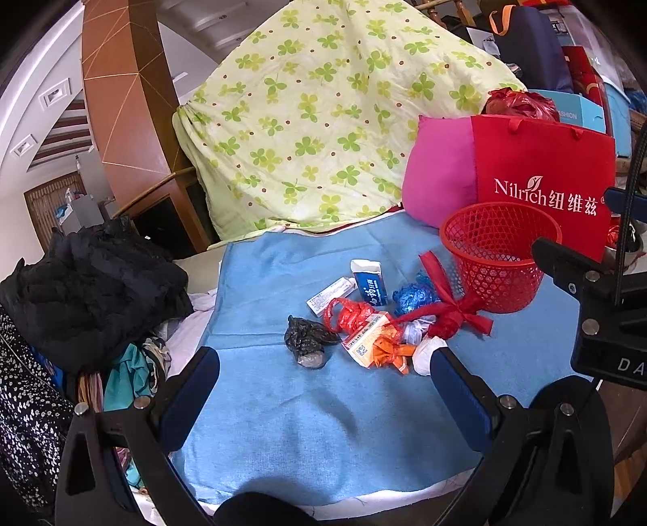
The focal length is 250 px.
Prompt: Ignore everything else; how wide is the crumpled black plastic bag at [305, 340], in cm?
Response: 8.2 cm

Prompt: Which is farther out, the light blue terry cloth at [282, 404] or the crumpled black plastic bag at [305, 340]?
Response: the crumpled black plastic bag

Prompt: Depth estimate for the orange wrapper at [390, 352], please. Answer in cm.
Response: 34.3 cm

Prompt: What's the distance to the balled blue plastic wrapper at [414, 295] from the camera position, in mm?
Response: 399 mm

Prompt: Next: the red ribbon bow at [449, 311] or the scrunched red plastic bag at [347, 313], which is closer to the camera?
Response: the red ribbon bow

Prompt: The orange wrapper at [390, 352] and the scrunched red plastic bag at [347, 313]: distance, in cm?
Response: 12.4 cm

